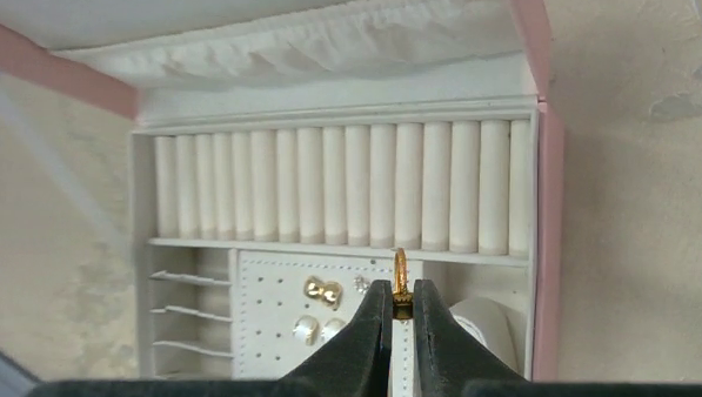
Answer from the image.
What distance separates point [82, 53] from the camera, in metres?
Estimated at 0.256 m.
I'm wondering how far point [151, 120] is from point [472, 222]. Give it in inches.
Just about 7.4 in.
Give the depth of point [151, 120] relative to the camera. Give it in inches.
Close to 11.8 in.
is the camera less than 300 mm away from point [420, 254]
yes
